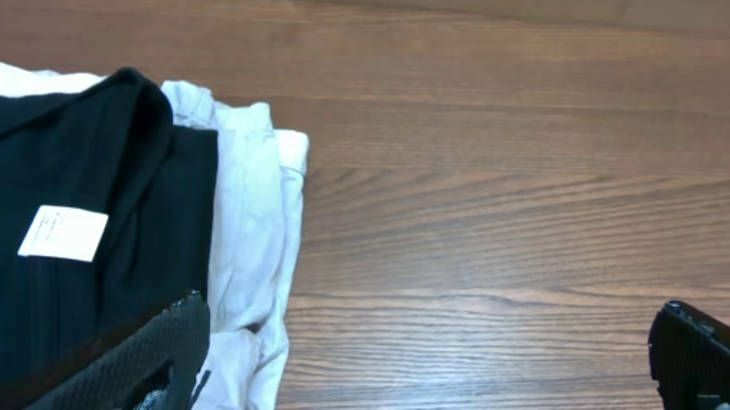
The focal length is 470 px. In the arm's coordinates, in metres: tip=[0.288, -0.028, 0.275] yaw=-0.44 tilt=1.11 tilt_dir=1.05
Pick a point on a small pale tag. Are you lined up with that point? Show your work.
Small pale tag: at (65, 230)
Where the gripper would land if lowered vertically: below the image
Error right in the image: about -0.170 m
Error up in the image: about 0.082 m
Image right, in the arm's axes = (cos(yaw), sin(yaw)) = (cos(-0.44), sin(-0.44)) = (0.905, -0.426)
Image up, in the arm's axes = (-sin(yaw), cos(yaw)) = (0.426, 0.905)
Move = error right * image right + error up * image up = -0.170 * (0.905, -0.426) + 0.082 * (0.426, 0.905) = (-0.119, 0.147) m
Goal = tip + move = (0.288, -0.028) + (-0.119, 0.147) = (0.169, 0.119) m
Distance to move = sqrt((-0.119)^2 + 0.147^2) = 0.189 m
Lined up (within 0.02 m)? 0.189 >= 0.02, so no
